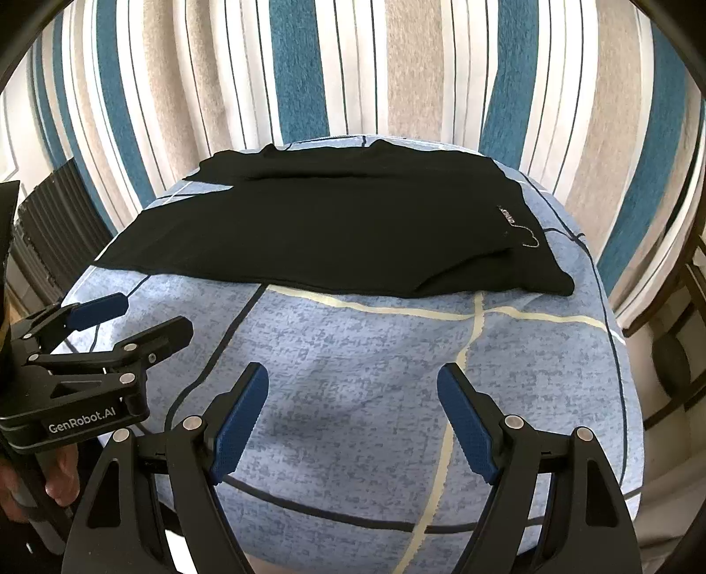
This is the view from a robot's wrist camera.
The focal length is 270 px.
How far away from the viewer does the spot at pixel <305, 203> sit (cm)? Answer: 27.9 centimetres.
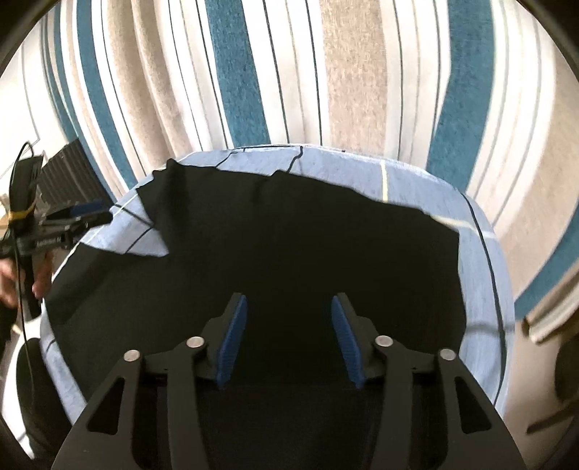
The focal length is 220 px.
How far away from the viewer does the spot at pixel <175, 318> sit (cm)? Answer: 17.5 centimetres.
